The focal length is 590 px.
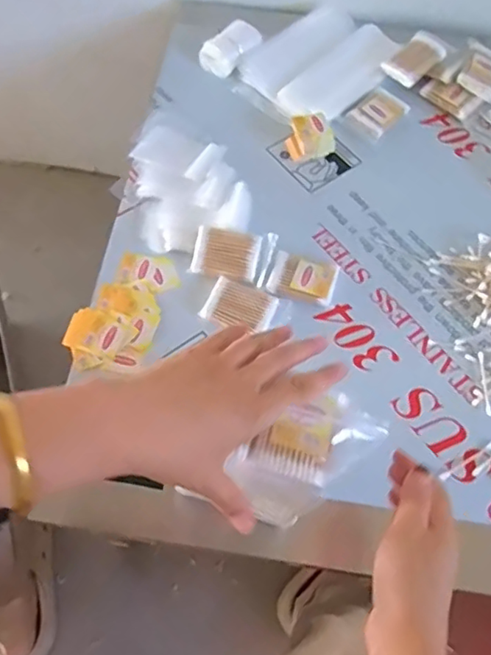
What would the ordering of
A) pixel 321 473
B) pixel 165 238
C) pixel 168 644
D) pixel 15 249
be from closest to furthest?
pixel 321 473 → pixel 165 238 → pixel 168 644 → pixel 15 249

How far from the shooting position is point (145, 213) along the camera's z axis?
0.716 meters

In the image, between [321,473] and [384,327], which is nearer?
[321,473]

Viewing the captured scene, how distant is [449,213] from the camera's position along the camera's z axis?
739 mm

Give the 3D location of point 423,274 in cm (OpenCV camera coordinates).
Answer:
(21.1, -6.3, 69.8)

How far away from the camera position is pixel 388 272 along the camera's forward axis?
2.293 feet

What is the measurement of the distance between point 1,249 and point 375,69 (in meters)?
0.836

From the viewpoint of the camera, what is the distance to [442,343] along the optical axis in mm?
661

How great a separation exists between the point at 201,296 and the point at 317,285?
133 mm

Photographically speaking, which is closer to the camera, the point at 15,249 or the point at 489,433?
the point at 489,433

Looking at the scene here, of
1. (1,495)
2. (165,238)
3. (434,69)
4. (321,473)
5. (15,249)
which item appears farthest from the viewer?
(15,249)

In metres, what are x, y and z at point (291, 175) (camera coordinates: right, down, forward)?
(0.059, -0.197, 0.757)

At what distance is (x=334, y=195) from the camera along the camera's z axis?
744mm

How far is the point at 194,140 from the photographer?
0.770 metres

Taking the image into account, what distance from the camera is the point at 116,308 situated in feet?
2.170

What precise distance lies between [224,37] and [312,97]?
0.151 meters

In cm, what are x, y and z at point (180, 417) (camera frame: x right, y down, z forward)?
(-3.9, 5.4, 35.0)

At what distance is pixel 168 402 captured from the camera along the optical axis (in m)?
0.349

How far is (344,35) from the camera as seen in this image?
83.5 centimetres

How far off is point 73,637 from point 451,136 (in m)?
0.915

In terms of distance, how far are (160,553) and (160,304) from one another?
1.607 ft

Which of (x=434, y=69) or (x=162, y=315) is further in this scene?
(x=434, y=69)

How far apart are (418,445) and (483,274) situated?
221 millimetres
